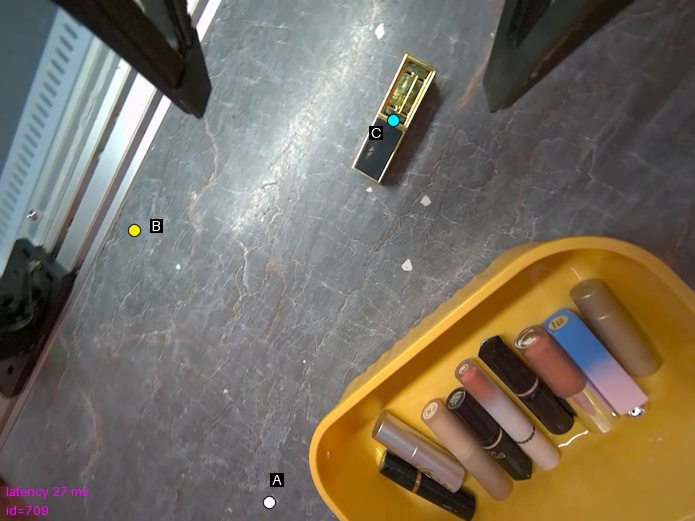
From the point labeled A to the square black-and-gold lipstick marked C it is 370 millimeters.
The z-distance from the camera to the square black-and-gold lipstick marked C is 197 millimeters.
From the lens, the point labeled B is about 288 millimeters away.
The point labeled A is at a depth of 313 millimeters.
